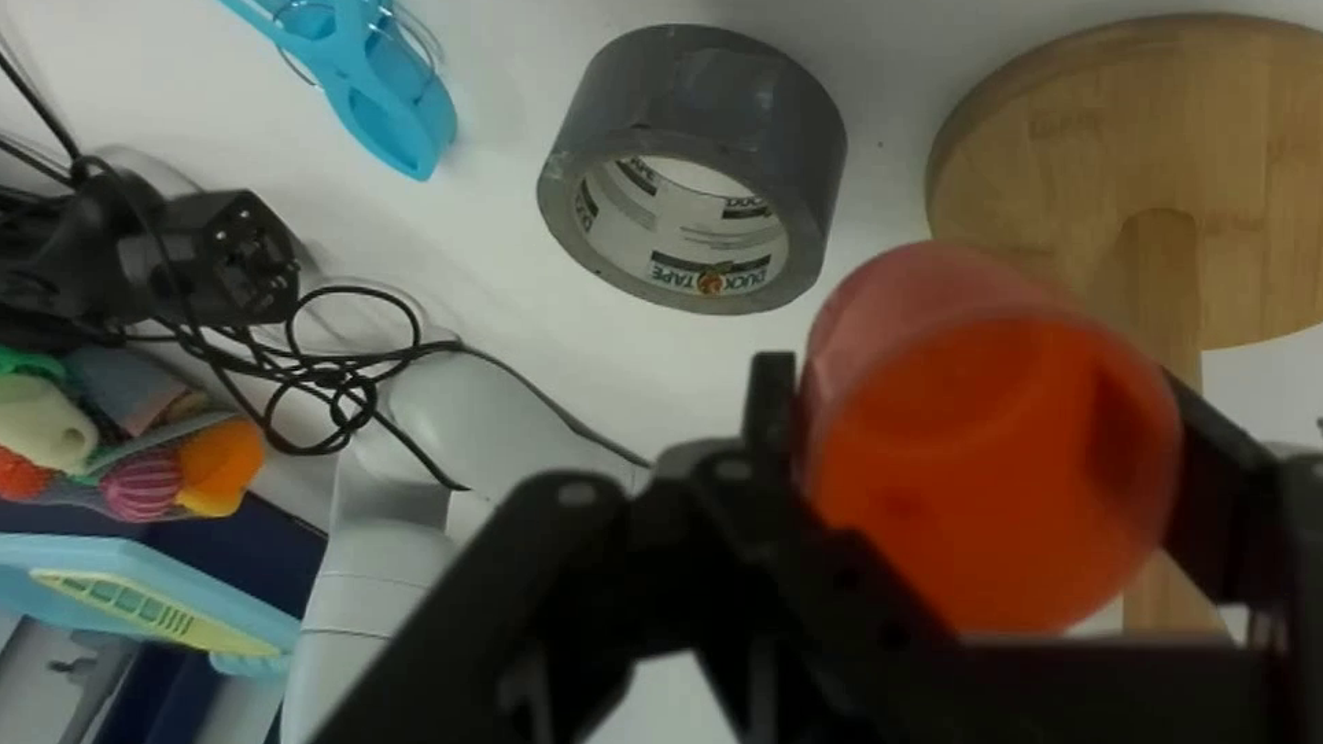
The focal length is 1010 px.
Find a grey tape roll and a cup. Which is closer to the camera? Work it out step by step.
Grey tape roll: pixel (703, 98), depth ~ 31.0 cm
Cup: pixel (995, 471), depth ~ 17.0 cm
Depths: 17.0 < 31.0
Closer to the camera: cup
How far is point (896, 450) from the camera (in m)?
0.17
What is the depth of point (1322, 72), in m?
0.28
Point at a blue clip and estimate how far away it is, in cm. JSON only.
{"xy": [358, 45], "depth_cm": 34.2}
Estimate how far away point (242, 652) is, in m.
0.90
